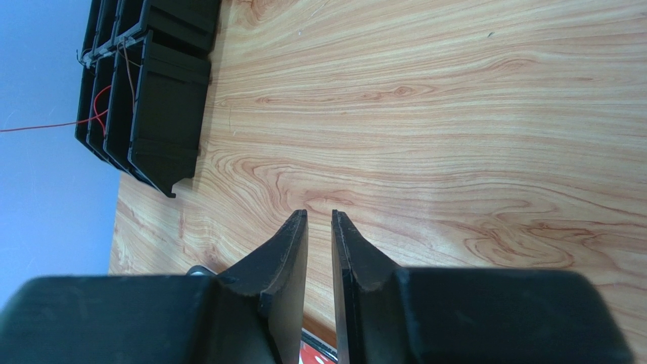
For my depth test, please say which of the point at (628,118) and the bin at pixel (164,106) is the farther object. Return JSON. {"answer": "bin at pixel (164,106)"}
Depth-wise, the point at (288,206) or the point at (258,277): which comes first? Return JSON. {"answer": "point at (258,277)"}
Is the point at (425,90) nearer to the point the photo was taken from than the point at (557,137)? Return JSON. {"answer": false}
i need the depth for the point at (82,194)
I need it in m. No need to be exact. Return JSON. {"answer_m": 0.66}
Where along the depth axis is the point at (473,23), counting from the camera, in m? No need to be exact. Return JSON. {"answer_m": 0.18}
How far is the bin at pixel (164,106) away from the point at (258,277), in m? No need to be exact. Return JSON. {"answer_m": 0.35}
